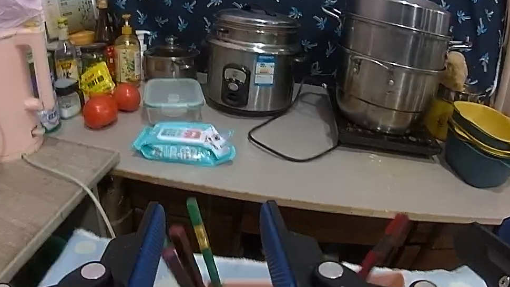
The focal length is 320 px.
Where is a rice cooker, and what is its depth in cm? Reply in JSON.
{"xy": [253, 45], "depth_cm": 77.2}
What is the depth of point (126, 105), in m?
0.836
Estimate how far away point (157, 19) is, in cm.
113.4
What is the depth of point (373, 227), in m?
0.652
